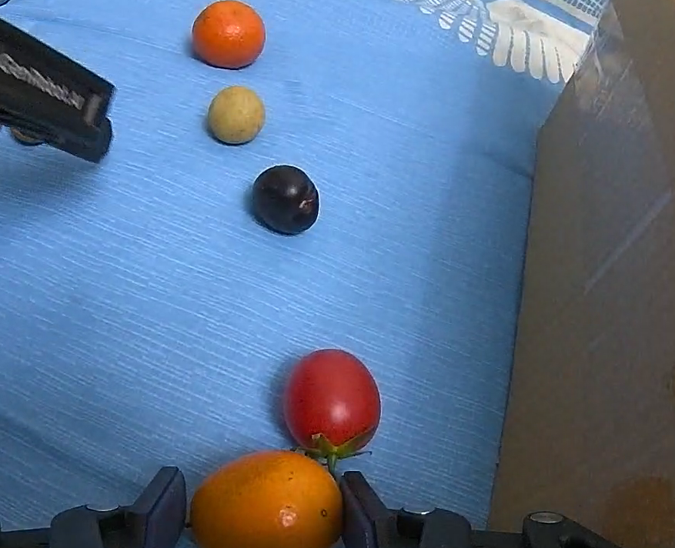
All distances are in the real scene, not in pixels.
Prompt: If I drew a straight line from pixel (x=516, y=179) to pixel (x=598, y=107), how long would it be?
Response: around 72 millimeters

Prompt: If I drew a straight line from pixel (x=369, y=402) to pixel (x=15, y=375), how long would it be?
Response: around 115 millimeters

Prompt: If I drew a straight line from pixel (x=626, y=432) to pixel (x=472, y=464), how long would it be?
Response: around 74 millimeters

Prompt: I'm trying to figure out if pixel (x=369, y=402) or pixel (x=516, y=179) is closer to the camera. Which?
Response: pixel (x=369, y=402)

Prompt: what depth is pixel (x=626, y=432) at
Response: around 125 millimeters

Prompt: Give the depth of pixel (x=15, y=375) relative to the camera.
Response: around 165 millimeters

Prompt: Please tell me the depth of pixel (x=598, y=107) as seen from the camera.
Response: around 231 millimeters

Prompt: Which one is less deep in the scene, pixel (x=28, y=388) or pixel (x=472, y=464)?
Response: pixel (x=28, y=388)

